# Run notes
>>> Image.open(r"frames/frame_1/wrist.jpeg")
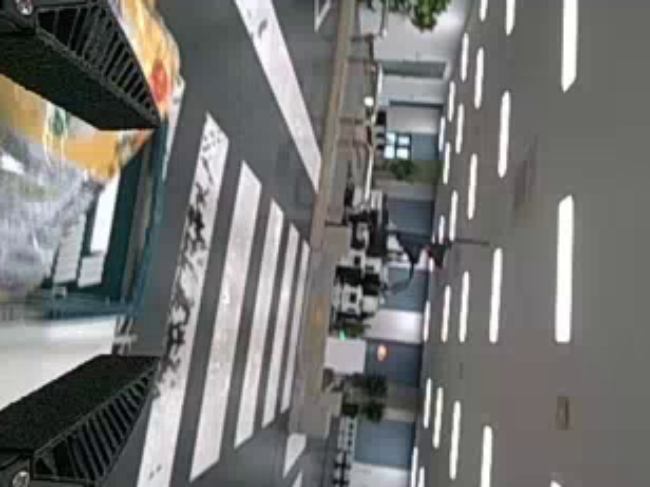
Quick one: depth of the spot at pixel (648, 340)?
2.7 meters
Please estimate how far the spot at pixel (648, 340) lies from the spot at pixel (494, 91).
6.1 meters
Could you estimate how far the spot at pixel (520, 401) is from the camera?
4.9 meters
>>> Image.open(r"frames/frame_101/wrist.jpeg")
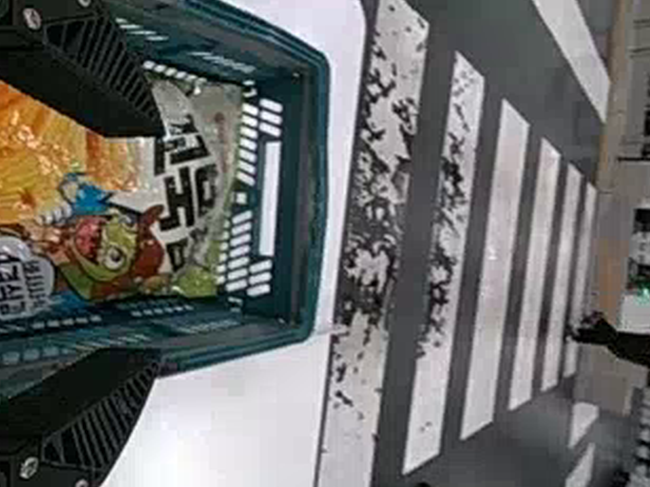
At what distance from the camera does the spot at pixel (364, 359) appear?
2.0 meters
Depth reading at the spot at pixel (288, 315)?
0.3 meters
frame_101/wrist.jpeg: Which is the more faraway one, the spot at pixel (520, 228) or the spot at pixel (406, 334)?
the spot at pixel (520, 228)
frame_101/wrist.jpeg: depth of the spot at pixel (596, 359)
5.9 meters
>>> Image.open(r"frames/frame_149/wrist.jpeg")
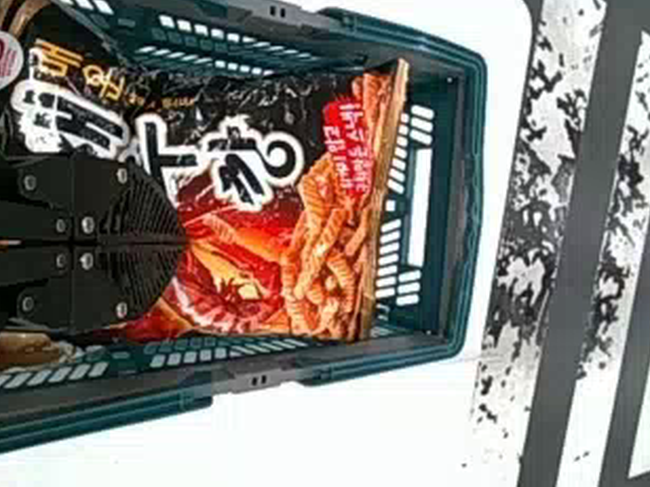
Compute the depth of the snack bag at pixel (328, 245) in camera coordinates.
0.3 meters
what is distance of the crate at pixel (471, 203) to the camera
0.3 meters
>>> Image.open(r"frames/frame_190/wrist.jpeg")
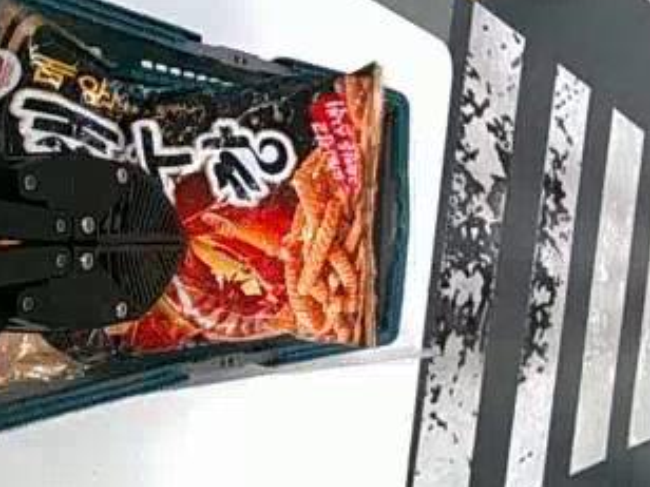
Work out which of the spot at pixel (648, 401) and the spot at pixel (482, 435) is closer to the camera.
the spot at pixel (482, 435)
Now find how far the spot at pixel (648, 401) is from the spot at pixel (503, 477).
2.1 meters
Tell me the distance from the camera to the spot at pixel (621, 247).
3.0 meters
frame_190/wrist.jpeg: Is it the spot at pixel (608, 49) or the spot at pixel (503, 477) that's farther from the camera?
the spot at pixel (608, 49)
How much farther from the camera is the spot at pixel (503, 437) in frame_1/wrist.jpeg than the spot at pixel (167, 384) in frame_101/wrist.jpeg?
4.9 meters
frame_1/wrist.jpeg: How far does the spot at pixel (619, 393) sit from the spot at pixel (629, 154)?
1.6 meters
